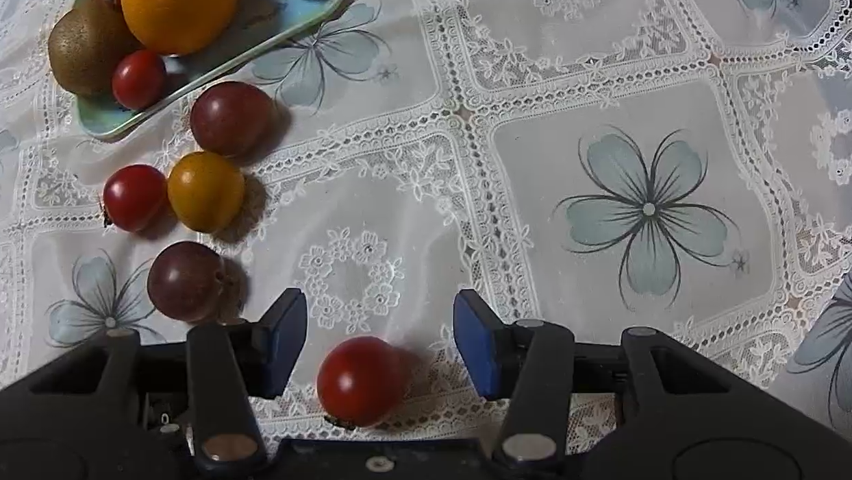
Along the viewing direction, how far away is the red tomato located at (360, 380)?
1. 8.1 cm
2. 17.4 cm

2.

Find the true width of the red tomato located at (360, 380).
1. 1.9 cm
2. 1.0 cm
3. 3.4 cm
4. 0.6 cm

3.

